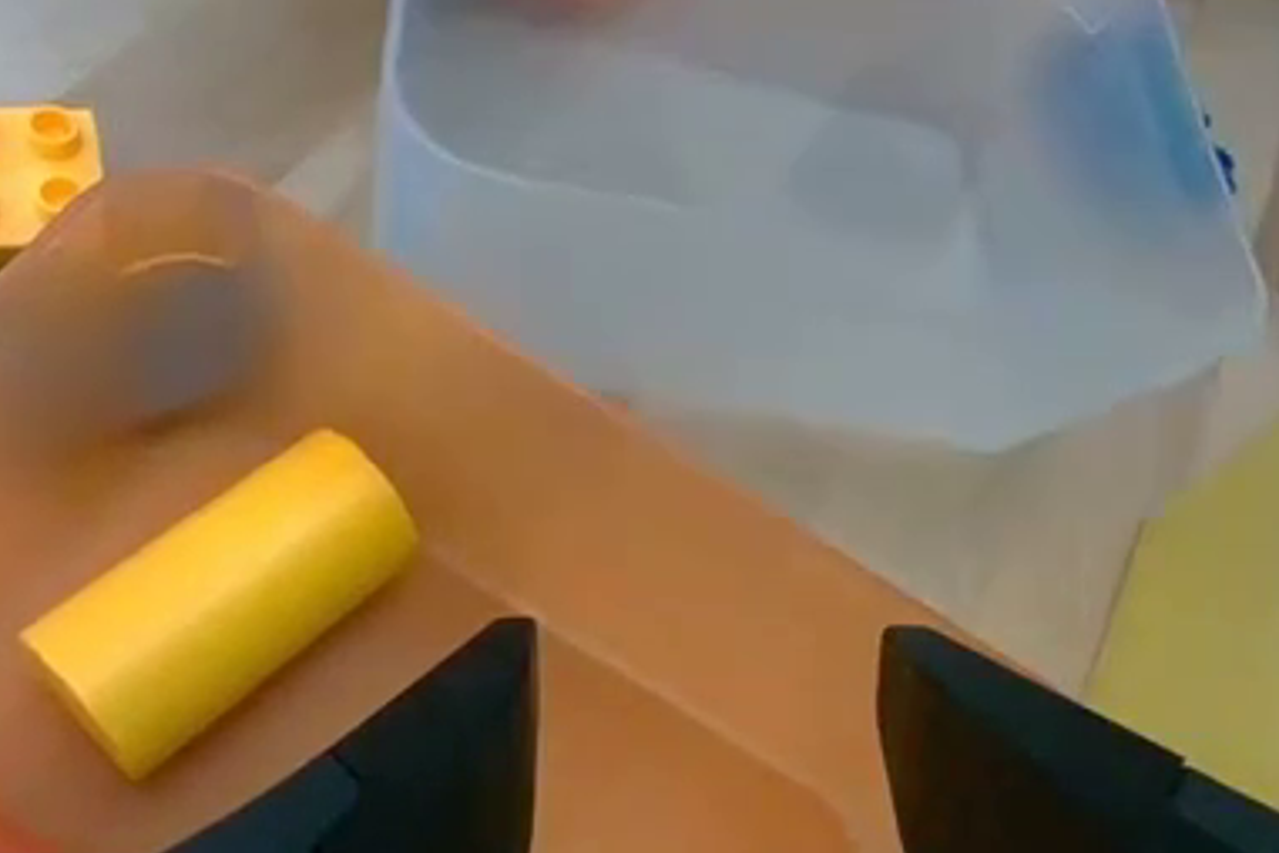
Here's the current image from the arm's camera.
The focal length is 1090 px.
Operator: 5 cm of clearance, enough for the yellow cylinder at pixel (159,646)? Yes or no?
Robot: yes
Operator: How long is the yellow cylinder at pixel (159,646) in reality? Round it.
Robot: 6 cm
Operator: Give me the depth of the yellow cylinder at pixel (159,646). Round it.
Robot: 17 cm
